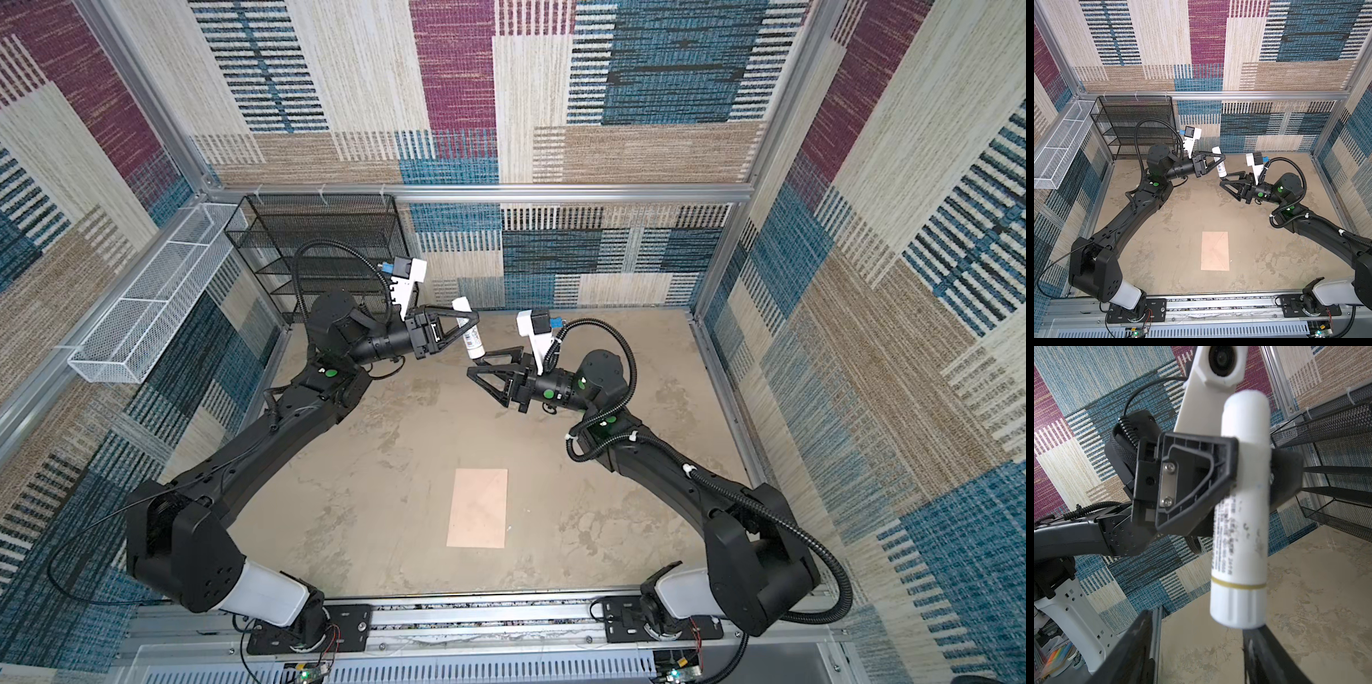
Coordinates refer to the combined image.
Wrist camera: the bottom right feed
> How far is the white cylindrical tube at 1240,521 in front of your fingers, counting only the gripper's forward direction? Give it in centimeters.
0.7 cm
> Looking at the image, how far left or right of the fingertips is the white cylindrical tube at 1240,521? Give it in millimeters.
right 19 mm
